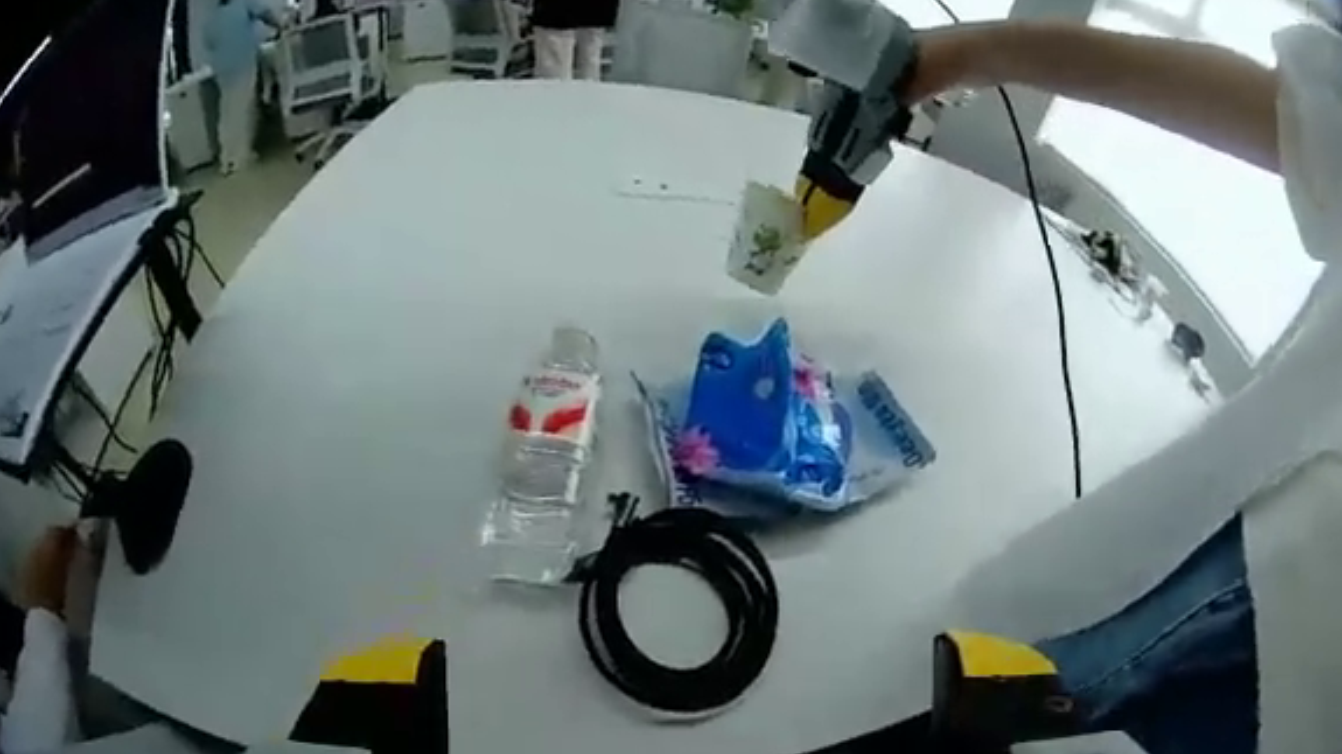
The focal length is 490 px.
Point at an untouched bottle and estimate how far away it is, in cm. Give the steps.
Pixel: (551, 419)
Edges: (506, 448), (589, 462)
Apparent span = √((589 - 506)² + (462 - 448)²) = 84 px
Real span ≈ 4.6 cm
Distance = focal length × real span / apparent span = 490 × 4.6 / 84 = 26.8 cm
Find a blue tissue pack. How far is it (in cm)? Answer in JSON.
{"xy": [764, 433], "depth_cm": 31.1}
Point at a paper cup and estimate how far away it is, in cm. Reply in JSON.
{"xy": [771, 243], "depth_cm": 36.5}
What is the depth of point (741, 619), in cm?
26.1
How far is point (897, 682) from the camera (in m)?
0.26
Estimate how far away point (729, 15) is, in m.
2.64
